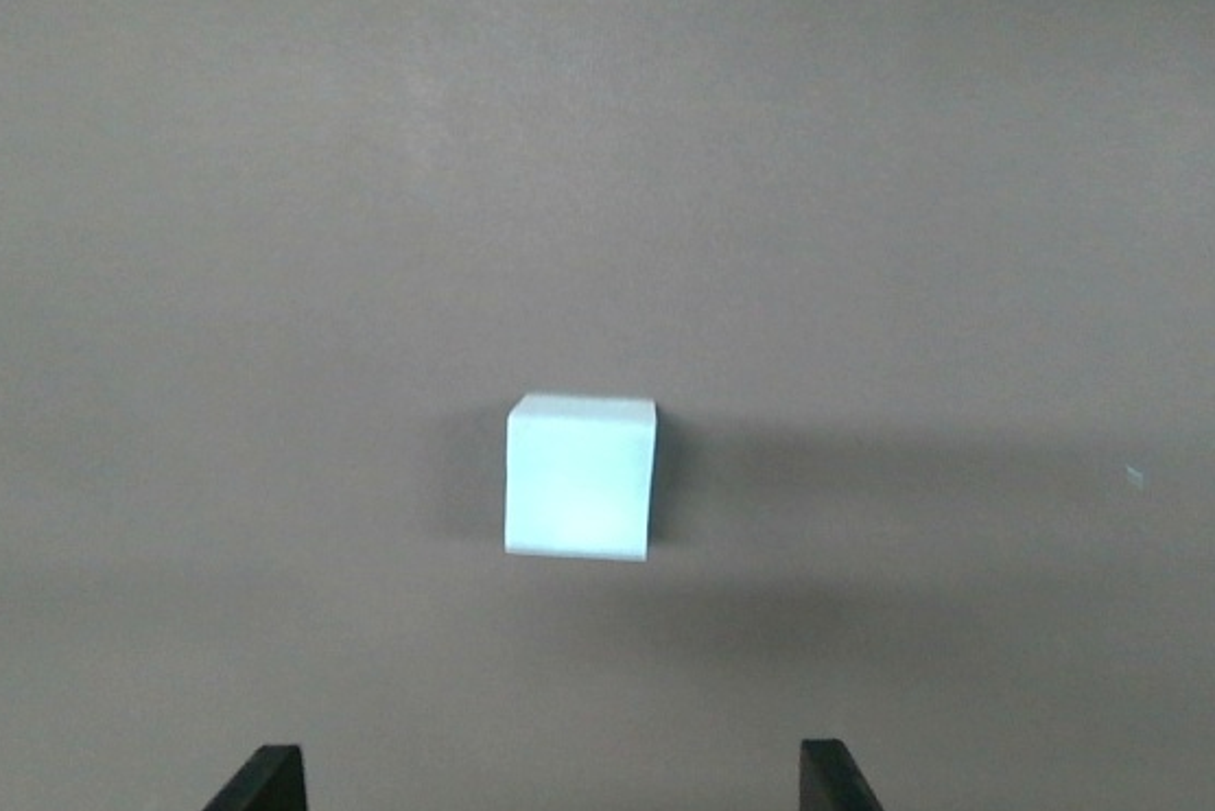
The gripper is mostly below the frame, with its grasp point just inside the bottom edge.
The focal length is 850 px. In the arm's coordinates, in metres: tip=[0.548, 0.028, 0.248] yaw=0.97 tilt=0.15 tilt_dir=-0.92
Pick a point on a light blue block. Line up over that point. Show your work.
Light blue block: pixel (582, 455)
Going straight down, the gripper lands at: (605, 523)
Offset right in the image ≈ -0.008 m
Offset up in the image ≈ 0.028 m
Image right, in the arm's axes = (cos(yaw), sin(yaw)) = (cos(0.97), sin(0.97)) = (0.565, 0.825)
Image up, in the arm's axes = (-sin(yaw), cos(yaw)) = (-0.825, 0.565)
Move = offset right × image right + offset up × image up = -0.008 × (0.565, 0.825) + 0.028 × (-0.825, 0.565) = (-0.028, 0.009) m
Goal = tip + move = (0.548, 0.028) + (-0.028, 0.009) = (0.520, 0.037) m
Distance to move = √((-0.028)² + 0.009²) = 0.029 m
Lined up before the move (within 0.02 m)? 0.029 ≥ 0.02, so no
